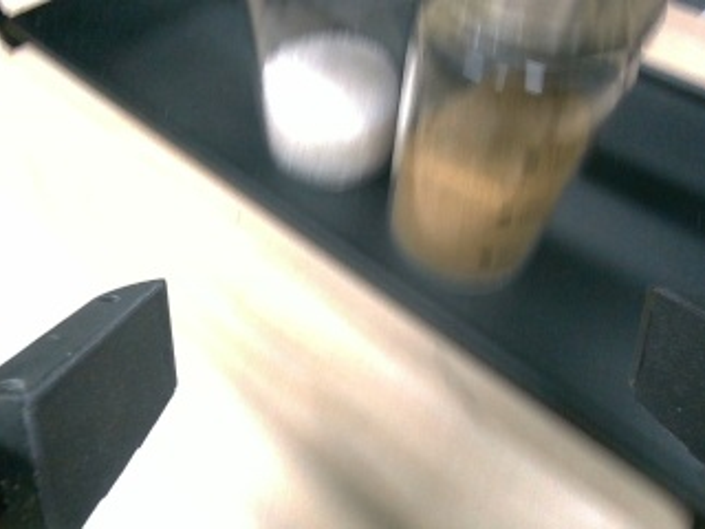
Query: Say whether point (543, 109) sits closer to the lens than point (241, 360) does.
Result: Yes.
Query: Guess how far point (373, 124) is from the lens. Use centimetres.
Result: 20.7 cm.
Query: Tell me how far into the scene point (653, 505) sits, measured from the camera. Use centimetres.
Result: 16.6 cm.
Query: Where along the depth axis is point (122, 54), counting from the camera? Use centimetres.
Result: 28.8 cm.
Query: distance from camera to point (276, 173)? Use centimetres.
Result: 24.1 cm.
